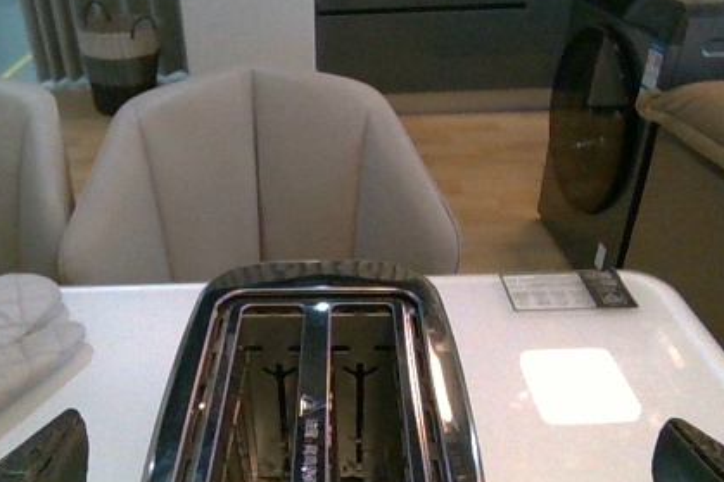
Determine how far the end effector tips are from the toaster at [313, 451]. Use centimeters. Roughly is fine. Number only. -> 22
